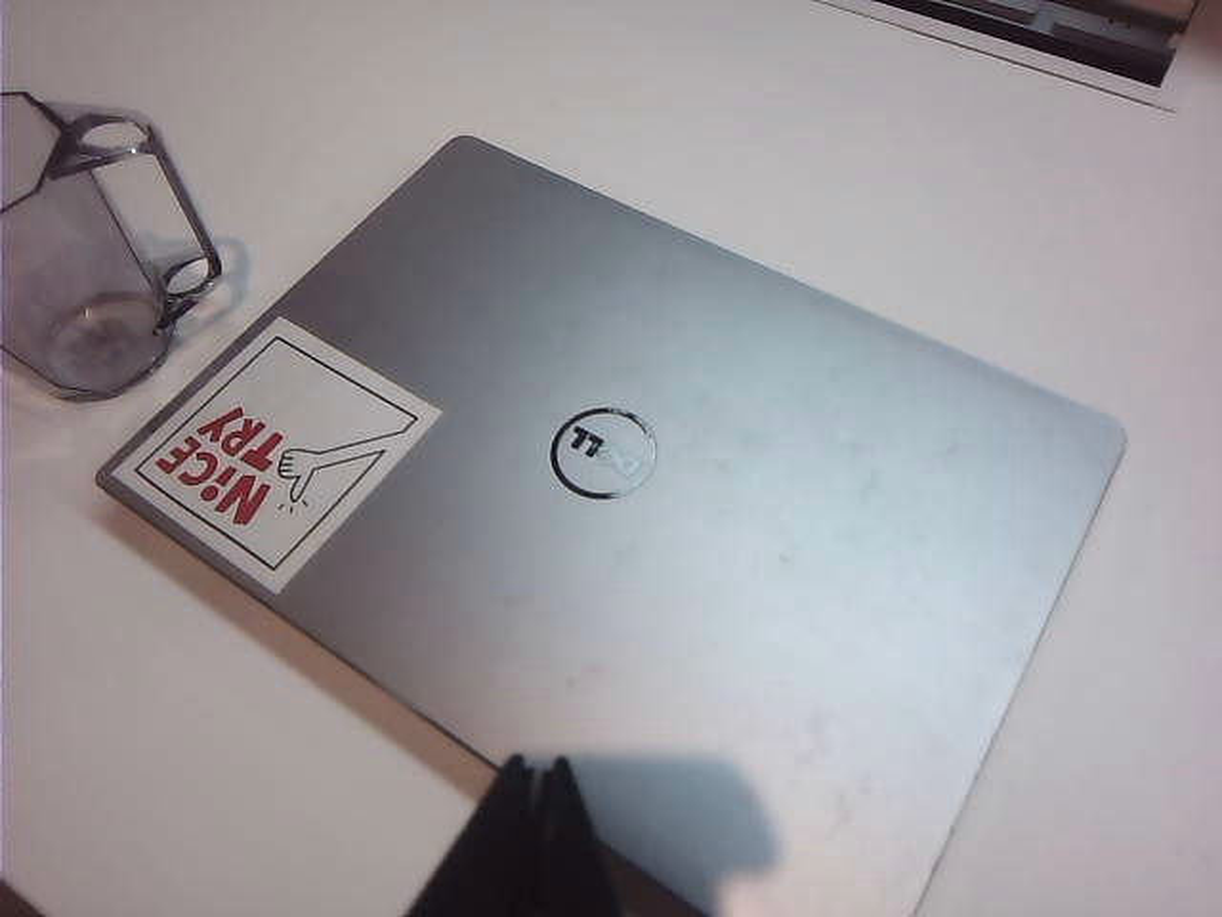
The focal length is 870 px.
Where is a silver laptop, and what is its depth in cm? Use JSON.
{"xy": [638, 507], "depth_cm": 31.7}
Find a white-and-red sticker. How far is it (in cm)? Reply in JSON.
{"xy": [294, 430], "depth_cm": 34.1}
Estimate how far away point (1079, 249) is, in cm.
39.5
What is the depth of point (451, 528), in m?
0.316
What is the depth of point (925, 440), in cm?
32.6
